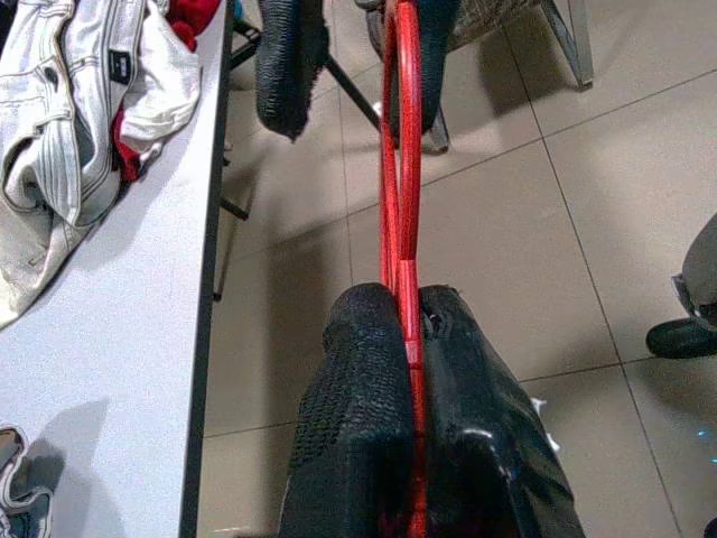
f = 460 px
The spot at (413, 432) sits 61 mm from the camera.
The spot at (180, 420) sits 348 mm from the camera.
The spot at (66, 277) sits 551 mm from the camera.
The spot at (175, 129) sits 542 mm from the camera.
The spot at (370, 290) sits 82 mm from the camera.
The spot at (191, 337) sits 381 mm from the camera.
